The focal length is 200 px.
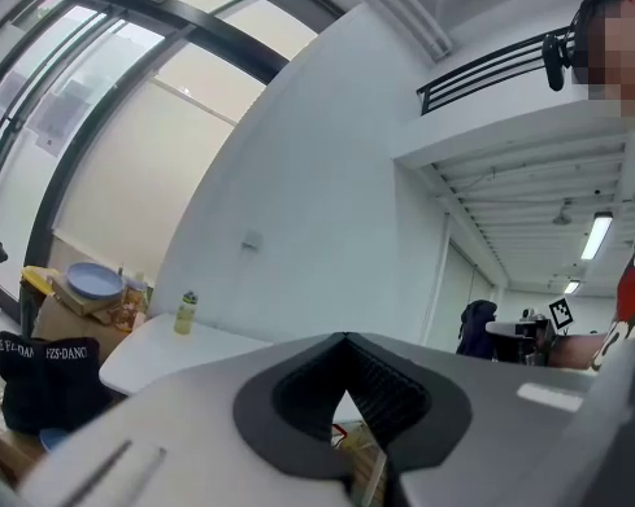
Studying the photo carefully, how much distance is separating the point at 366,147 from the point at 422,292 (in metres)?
1.445

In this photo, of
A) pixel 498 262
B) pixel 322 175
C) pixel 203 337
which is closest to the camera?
pixel 203 337

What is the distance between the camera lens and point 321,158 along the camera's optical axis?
3.946 feet

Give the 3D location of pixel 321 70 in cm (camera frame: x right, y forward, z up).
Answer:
(-2.5, 116.2, 141.0)

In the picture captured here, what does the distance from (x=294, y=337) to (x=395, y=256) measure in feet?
3.282

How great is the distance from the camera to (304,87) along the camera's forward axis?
1.112 metres

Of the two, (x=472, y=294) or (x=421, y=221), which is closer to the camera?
(x=421, y=221)

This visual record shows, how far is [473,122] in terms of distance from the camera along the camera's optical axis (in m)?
0.918

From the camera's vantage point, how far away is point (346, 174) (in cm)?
129.3

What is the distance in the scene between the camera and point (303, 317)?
3.860 feet

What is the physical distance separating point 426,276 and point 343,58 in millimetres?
2221

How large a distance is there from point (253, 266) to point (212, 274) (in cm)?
21.3

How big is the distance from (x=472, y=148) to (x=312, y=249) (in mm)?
1390

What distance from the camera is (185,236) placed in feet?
2.805

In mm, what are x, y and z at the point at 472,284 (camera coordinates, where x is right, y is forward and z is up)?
(2612, 2716, -587)

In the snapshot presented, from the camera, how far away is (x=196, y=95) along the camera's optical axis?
104.7cm

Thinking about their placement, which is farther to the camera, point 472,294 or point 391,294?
point 472,294

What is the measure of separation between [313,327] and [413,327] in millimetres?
1084

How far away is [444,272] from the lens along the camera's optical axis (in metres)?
2.226

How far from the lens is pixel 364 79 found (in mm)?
1356

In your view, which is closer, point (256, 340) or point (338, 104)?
point (256, 340)

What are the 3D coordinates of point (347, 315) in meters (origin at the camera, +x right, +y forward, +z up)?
(0.199, 1.323, -0.436)

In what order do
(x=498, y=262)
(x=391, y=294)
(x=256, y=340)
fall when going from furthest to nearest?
(x=498, y=262), (x=391, y=294), (x=256, y=340)
